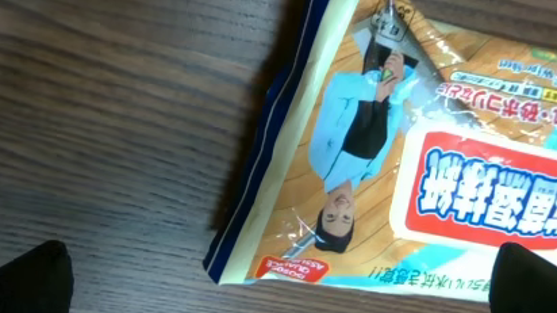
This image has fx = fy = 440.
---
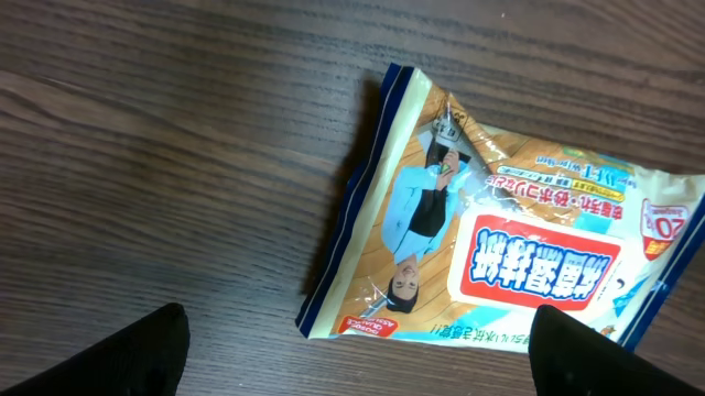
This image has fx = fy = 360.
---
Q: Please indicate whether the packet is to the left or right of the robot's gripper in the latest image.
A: right
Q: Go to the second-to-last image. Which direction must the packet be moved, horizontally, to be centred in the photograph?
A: left
